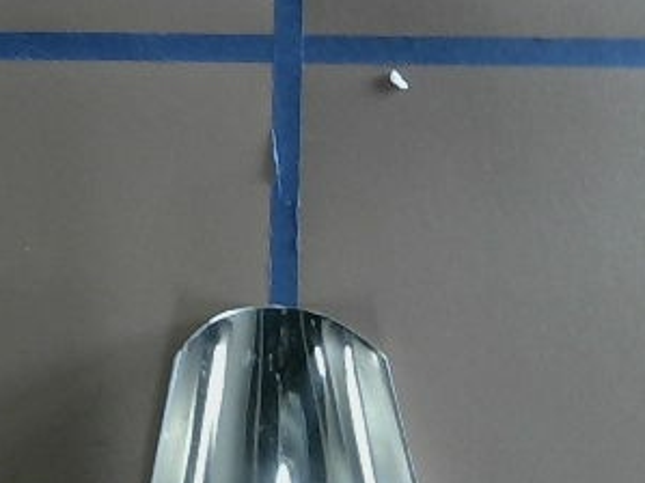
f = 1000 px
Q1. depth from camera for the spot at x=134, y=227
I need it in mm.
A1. Approximately 342 millimetres.

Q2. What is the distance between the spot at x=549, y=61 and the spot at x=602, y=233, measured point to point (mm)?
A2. Approximately 62 millimetres.

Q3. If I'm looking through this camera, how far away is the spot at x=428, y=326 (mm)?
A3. Approximately 356 millimetres.

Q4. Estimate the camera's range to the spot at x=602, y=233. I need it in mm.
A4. Approximately 360 millimetres.

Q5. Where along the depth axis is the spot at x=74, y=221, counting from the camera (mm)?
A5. Approximately 339 millimetres.

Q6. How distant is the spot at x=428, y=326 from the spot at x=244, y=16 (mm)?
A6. Approximately 125 millimetres.

